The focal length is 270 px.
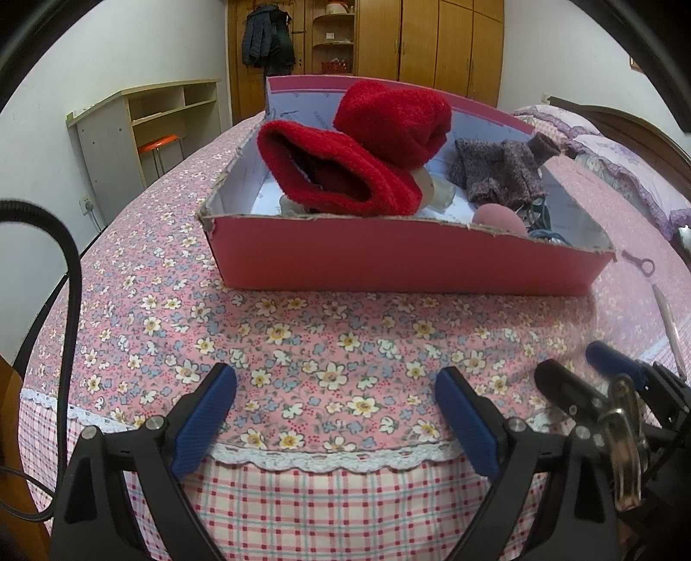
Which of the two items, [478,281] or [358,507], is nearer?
[358,507]

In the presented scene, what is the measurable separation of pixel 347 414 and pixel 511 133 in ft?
0.975

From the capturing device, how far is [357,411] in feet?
0.317

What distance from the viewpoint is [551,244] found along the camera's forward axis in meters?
0.107

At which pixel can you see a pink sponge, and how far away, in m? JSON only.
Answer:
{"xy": [501, 218], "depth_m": 0.139}

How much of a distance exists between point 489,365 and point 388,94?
0.502 feet

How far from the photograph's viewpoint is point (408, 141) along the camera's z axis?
12.1 centimetres

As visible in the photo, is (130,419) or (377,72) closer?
(130,419)

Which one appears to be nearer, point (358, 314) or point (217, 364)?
point (217, 364)

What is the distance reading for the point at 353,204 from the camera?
0.102 metres

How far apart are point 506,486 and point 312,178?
0.424ft

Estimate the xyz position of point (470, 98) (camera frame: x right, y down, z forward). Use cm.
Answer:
(146.7, -211.4, 198.3)

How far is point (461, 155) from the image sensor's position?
7.87 inches

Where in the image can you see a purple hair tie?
(638,263)

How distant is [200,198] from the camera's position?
199 mm

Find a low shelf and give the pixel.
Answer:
(143, 125)

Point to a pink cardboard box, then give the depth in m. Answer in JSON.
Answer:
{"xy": [406, 263], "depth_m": 0.123}

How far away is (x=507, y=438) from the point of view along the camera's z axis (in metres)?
0.058

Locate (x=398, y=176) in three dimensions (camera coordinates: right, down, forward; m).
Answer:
(0.035, -0.063, 0.129)

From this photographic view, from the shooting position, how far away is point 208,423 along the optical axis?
0.256 feet
